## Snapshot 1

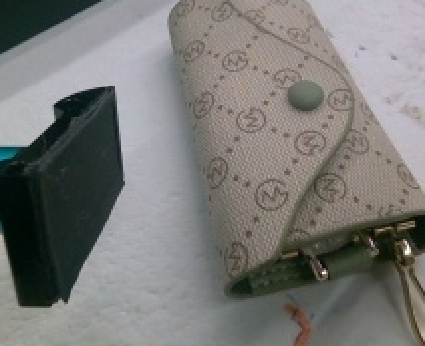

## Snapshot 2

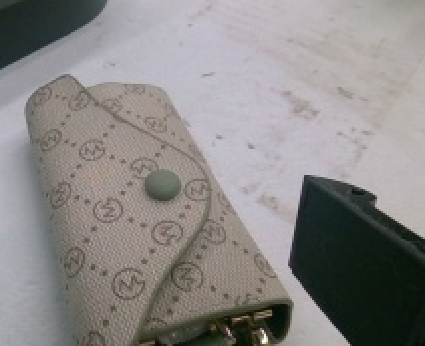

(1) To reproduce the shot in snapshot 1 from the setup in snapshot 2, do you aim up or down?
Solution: down
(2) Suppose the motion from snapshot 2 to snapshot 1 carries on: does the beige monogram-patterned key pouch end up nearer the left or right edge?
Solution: right
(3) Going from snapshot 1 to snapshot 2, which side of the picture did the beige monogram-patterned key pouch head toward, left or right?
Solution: left
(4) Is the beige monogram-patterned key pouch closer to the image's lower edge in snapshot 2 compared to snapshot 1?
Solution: yes
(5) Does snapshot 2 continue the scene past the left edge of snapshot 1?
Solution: no
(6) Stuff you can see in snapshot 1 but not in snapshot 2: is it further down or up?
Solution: down
